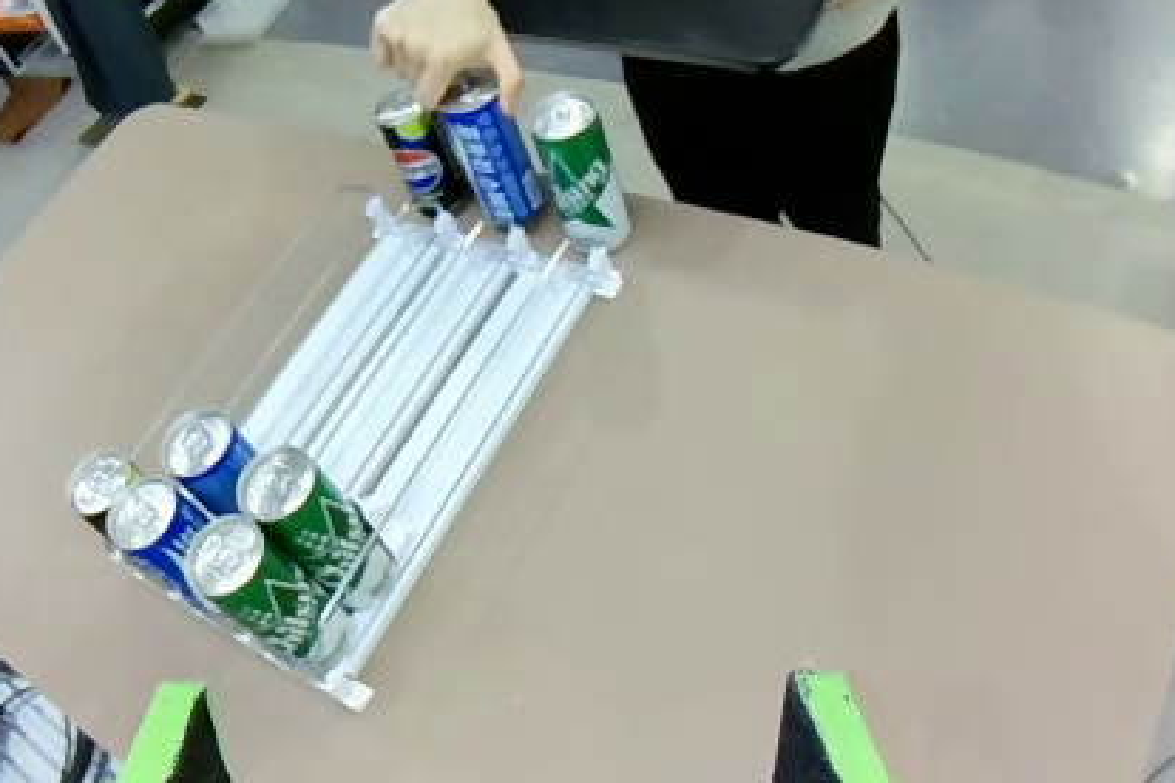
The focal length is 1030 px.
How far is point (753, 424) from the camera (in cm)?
68.8
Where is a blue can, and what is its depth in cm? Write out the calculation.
Position in the image: (205, 449)
Edge pixels: (185, 488), (239, 434)
Apparent size = √((239 − 185)² + (488 − 434)²) = 76 px
Actual size ≈ 4.8 cm
Distance from the camera = focal length × actual size ÷ apparent size = 1030 × 4.8 ÷ 76 = 65.1 cm
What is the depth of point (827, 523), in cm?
63.2
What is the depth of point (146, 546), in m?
0.594
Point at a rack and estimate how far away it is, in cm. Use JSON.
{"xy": [415, 350], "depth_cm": 80.3}
